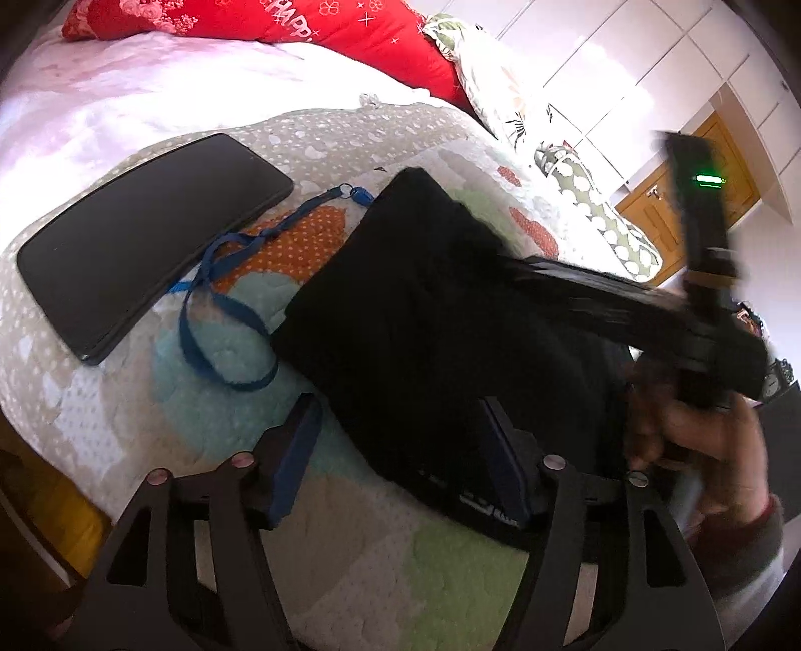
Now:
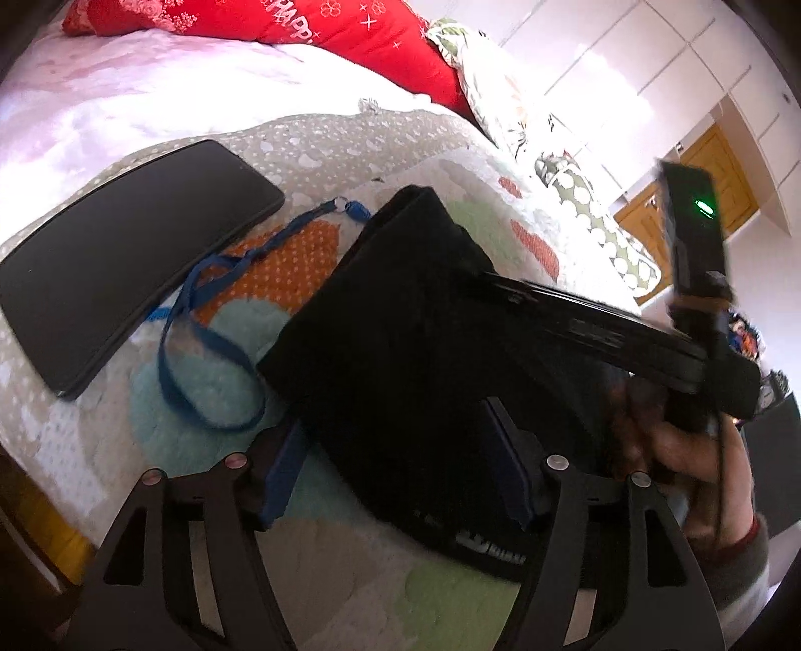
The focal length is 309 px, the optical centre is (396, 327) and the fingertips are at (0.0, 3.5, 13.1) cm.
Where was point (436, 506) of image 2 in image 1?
[439, 469]
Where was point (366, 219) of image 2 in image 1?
[370, 203]
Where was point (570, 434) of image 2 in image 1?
[575, 411]
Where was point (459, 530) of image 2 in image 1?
[463, 491]
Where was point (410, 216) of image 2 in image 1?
[409, 196]
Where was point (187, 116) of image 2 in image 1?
[196, 112]
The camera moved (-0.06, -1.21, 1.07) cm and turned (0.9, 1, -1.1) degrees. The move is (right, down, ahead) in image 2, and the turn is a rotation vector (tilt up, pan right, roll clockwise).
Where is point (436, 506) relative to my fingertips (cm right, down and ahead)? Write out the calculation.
Same point in image 1: (439, 469)
Lens distortion: too large to triangulate
Estimated depth ≈ 11.2 cm
Right of the camera ≈ 1.6 cm
Down from the camera ≈ 7.4 cm
Offset = (right, down, depth) - fingertips = (1.6, 7.4, 11.2) - (0.0, 3.5, 13.1) = (1.6, 3.9, -1.9) cm
Would the fingertips close on that exact spot? no
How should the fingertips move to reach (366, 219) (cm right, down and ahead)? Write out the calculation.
Same point in image 1: (370, 203)
Lens distortion: too large to triangulate
Estimated depth ≈ 19.0 cm
Right of the camera ≈ -1.9 cm
Down from the camera ≈ -7.0 cm
Offset = (right, down, depth) - fingertips = (-1.9, -7.0, 19.0) - (0.0, 3.5, 13.1) = (-1.9, -10.5, 5.9) cm
Would the fingertips close on that exact spot? no
